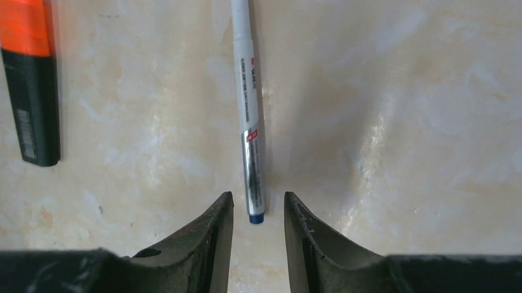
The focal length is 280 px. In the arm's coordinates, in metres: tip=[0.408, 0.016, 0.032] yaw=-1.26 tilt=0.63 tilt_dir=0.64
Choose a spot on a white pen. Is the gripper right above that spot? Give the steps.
White pen: pixel (244, 58)
Spot straight below the gripper: (264, 187)
Offset right in the picture: about -0.011 m
Offset up in the picture: about 0.070 m
Picture right, in the arm's axes = (cos(yaw), sin(yaw)) = (cos(-1.26), sin(-1.26)) = (0.306, -0.952)
Picture up, in the arm's axes = (-sin(yaw), cos(yaw)) = (0.952, 0.306)
Move = offset right * picture right + offset up * picture up = -0.011 * (0.306, -0.952) + 0.070 * (0.952, 0.306) = (0.063, 0.032) m
Target = tip + move = (0.408, 0.016) + (0.063, 0.032) = (0.471, 0.048) m
Distance to move = sqrt(0.063^2 + 0.032^2) = 0.071 m
Lined up (within 0.02 m)? 0.071 >= 0.02, so no
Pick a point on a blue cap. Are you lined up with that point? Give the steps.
Blue cap: pixel (255, 219)
Spot straight below the gripper: (264, 187)
Offset right in the picture: about -0.005 m
Offset up in the picture: about -0.019 m
Picture right, in the arm's axes = (cos(yaw), sin(yaw)) = (cos(-1.26), sin(-1.26)) = (0.306, -0.952)
Picture up, in the arm's axes = (-sin(yaw), cos(yaw)) = (0.952, 0.306)
Move = offset right * picture right + offset up * picture up = -0.005 * (0.306, -0.952) + (-0.019) * (0.952, 0.306) = (-0.020, -0.001) m
Target = tip + move = (0.408, 0.016) + (-0.020, -0.001) = (0.388, 0.015) m
Distance to move = sqrt((-0.020)^2 + (-0.001)^2) = 0.02002 m
Lined up (within 0.02 m)? 0.02002 >= 0.02, so no
